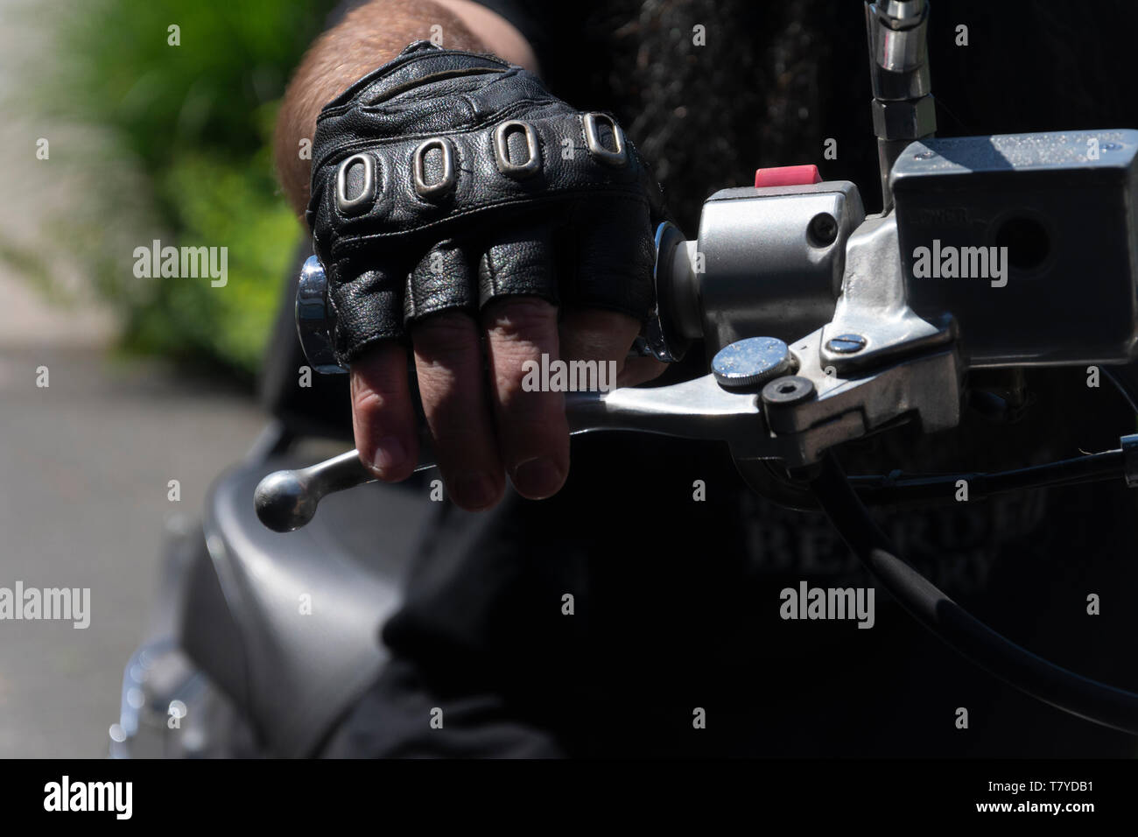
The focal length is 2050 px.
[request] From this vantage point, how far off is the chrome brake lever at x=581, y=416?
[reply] around 25 inches
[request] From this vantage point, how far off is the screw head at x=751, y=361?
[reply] around 24 inches
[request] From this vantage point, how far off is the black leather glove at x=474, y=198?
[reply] around 25 inches
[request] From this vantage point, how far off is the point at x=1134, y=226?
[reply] around 23 inches
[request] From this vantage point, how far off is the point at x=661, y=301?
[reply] around 26 inches
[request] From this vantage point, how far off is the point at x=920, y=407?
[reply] around 24 inches
